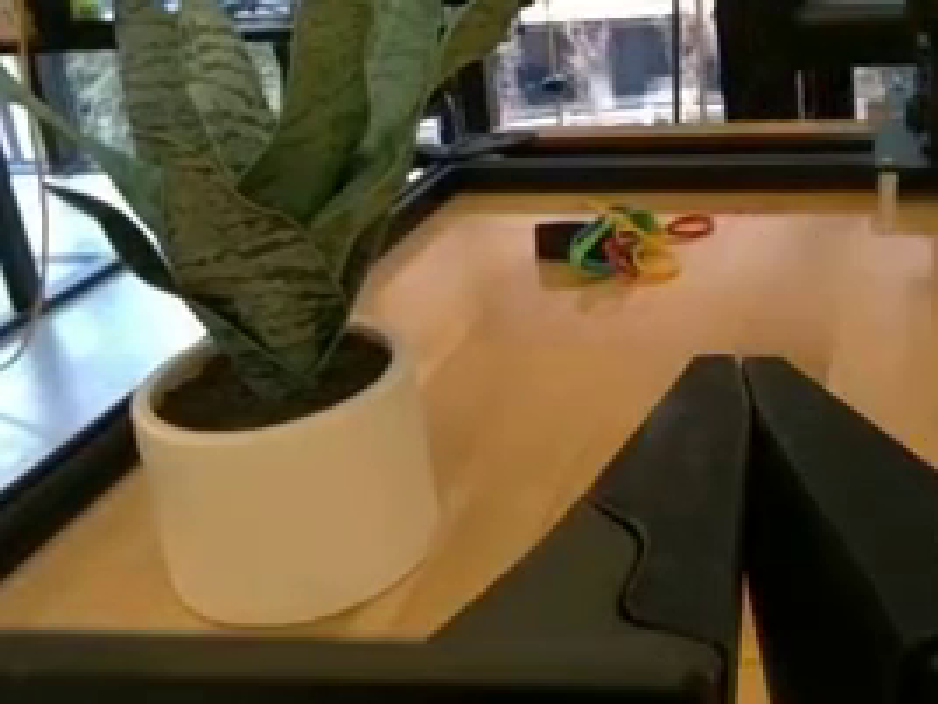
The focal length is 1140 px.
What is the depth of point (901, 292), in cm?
59.4
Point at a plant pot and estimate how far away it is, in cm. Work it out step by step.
Location: (295, 506)
Endpoints: (153, 500), (429, 453)
Span in the image = √((429 - 153)² + (500 - 453)²) = 280 px
Real span ≈ 9.4 cm
Distance = focal length · real span / span in the image = 1140 · 9.4 / 280 = 38.3 cm
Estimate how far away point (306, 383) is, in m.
0.404
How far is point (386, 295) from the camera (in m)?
0.654
